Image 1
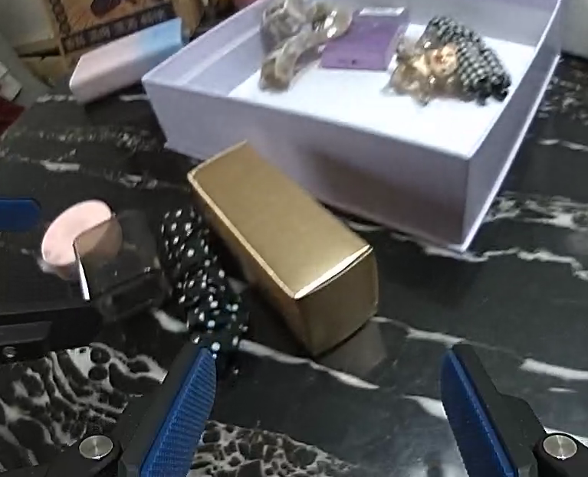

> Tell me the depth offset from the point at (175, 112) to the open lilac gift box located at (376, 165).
-0.078 m
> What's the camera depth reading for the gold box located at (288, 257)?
0.183 m
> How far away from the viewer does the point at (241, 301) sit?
0.233 m
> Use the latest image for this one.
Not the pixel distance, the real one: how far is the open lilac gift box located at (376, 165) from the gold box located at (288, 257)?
0.067 m
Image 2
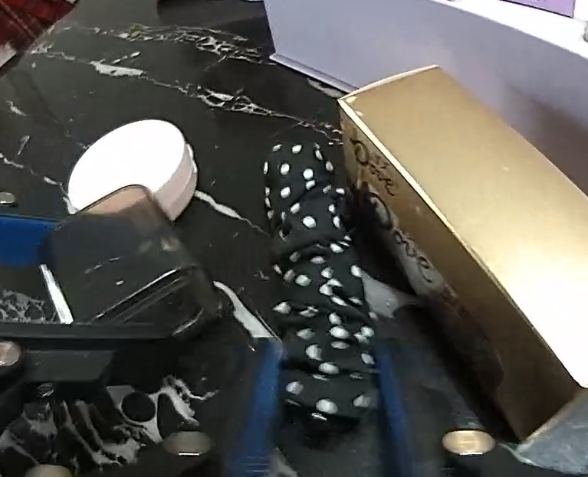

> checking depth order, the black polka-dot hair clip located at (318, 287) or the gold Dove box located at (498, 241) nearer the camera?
The gold Dove box
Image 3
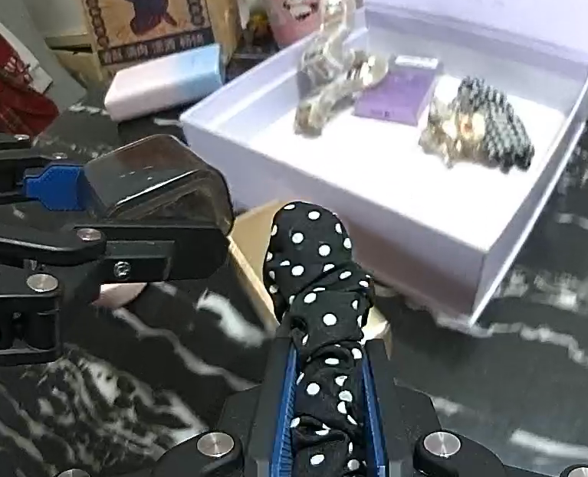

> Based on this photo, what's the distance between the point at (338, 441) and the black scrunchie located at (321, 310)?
0.033 m
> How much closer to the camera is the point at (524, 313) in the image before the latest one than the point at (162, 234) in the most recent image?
0.055 m
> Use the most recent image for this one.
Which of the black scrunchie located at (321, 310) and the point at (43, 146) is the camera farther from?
The point at (43, 146)
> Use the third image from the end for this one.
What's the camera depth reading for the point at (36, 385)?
0.224 m
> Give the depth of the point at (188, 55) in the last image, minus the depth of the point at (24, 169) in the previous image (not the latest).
0.227 m
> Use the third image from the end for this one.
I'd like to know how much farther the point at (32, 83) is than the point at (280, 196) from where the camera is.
0.754 m
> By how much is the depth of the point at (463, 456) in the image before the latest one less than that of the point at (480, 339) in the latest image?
0.157 m
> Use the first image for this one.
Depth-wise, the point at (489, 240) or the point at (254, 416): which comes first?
The point at (254, 416)
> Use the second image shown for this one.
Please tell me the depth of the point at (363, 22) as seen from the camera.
0.169 m
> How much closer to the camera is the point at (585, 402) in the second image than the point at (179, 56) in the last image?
0.346 m
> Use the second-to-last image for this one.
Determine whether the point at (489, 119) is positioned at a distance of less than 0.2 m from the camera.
Yes
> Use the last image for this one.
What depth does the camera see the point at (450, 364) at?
0.224 m
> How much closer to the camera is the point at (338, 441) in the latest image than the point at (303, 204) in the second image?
0.043 m
